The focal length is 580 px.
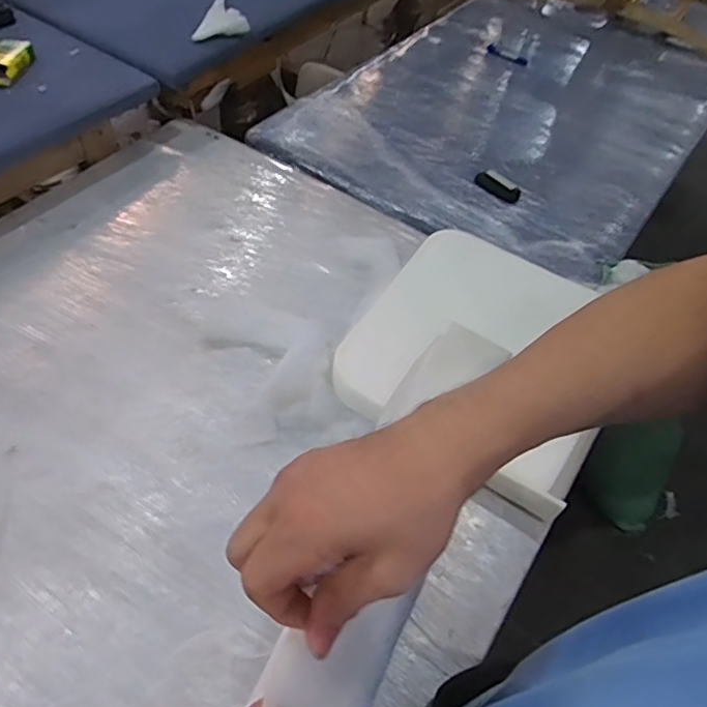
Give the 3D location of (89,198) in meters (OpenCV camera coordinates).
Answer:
(-0.564, -0.330, 1.232)

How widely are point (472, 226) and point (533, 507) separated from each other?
2.160ft

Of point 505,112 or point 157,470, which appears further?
point 505,112

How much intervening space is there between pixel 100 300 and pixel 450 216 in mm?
749

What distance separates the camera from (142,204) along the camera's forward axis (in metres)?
1.250

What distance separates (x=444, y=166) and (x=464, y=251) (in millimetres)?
420

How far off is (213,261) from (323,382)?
37.5 cm

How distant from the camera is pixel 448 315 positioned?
1.041 meters

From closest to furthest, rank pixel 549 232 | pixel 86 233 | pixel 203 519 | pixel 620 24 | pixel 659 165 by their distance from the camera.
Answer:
pixel 203 519 < pixel 86 233 < pixel 549 232 < pixel 659 165 < pixel 620 24

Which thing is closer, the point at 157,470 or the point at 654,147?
the point at 157,470

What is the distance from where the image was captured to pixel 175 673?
2.340ft

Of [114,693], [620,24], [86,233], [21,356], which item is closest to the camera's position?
[114,693]

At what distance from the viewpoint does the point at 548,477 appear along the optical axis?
0.853 metres

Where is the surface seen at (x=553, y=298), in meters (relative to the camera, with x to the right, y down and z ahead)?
(0.364, -0.099, 1.089)

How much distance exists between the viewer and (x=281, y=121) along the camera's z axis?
149.3 centimetres

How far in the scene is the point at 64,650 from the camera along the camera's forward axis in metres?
0.711

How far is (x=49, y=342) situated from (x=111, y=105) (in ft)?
1.939

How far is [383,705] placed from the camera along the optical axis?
71.5 centimetres

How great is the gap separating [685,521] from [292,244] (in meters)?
1.272

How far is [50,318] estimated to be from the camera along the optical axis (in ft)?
3.362

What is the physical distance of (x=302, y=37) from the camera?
5.737ft

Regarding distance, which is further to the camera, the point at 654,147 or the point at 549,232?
the point at 654,147

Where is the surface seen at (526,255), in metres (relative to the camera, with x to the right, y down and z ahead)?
(0.356, -0.202, 1.233)
